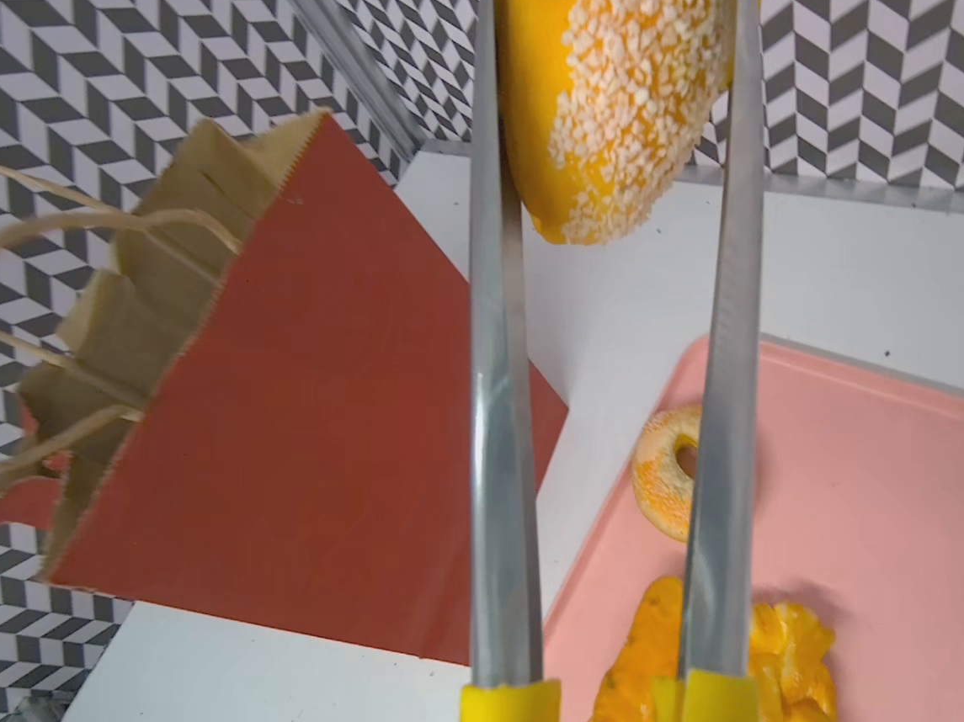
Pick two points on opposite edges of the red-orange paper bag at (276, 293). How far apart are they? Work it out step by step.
Physical span ≈ 20.2 cm
Opposite edges: (213, 613), (312, 115)
Span in the image = √((312 − 213)² + (613 − 115)²) = 508 px
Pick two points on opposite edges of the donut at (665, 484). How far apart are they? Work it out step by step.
Physical span ≈ 8.2 cm
Opposite edges: (657, 528), (670, 410)
Span in the image = √((670 − 657)² + (528 − 410)²) = 119 px
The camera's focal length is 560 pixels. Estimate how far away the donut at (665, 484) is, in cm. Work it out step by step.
Depth = focal length × physical span ÷ span in the image = 560 × 8.2 ÷ 119 = 38.6 cm
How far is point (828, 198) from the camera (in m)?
0.47
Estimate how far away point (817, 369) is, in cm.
41.5
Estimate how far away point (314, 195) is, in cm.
24.3
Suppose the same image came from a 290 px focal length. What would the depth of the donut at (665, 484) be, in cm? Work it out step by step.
Depth = focal length × physical span ÷ span in the image = 290 × 8.2 ÷ 119 = 20.0 cm
